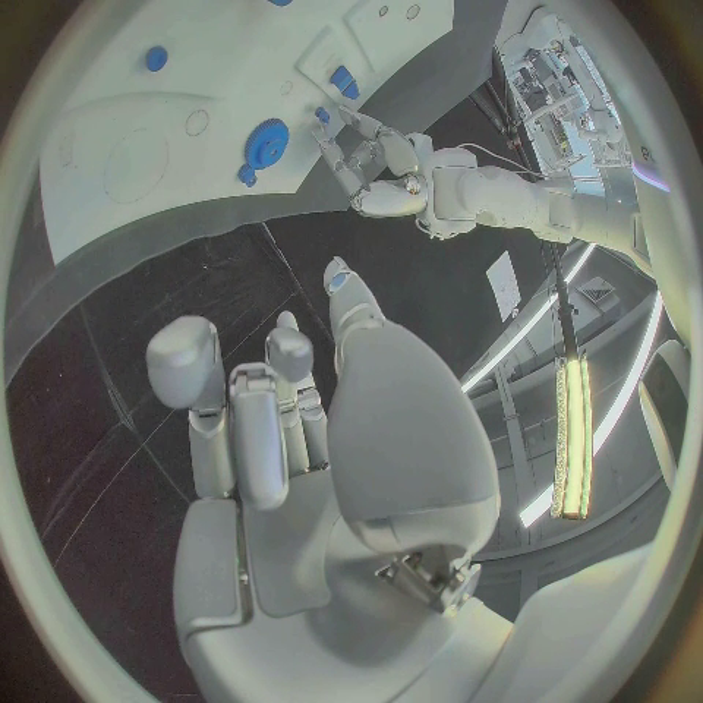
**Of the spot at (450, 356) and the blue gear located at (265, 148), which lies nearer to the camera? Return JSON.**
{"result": "blue gear located at (265, 148)"}

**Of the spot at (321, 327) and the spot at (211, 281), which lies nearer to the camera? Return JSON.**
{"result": "spot at (211, 281)"}

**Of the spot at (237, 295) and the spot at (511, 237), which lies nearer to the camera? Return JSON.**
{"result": "spot at (237, 295)"}

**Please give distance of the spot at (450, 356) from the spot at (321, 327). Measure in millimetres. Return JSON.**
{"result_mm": 732}

